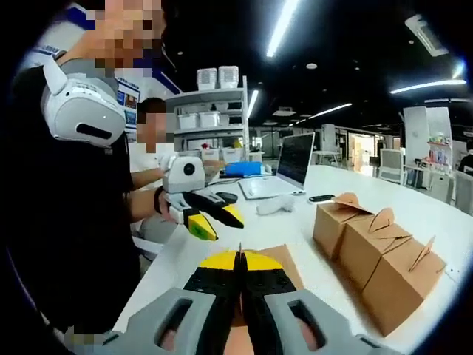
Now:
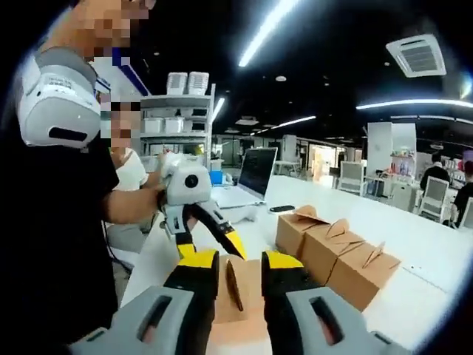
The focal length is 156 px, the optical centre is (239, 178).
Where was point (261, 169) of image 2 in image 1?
[299, 157]
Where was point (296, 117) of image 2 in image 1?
[332, 106]
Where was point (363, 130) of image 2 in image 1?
[399, 116]
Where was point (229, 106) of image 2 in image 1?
[264, 97]
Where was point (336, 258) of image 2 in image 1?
[380, 257]
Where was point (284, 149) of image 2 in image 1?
[324, 138]
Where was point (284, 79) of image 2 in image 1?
[315, 66]
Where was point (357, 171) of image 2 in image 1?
[396, 160]
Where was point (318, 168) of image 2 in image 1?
[359, 158]
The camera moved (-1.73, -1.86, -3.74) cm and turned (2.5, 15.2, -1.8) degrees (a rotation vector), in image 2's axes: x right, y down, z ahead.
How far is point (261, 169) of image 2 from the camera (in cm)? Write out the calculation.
Match in image 1: (299, 157)
Lens distortion: small
With the camera's turn undone = (299, 157) rotated by (-2.5, -15.2, 1.8) degrees = (255, 166)
Parallax in x = 255 - 261 = -6 px, too small to triangulate
Estimated depth ≈ 76.9 cm
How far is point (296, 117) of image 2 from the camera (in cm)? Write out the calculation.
Match in image 1: (332, 106)
Lens distortion: too large to triangulate
Estimated depth ≈ 478.5 cm
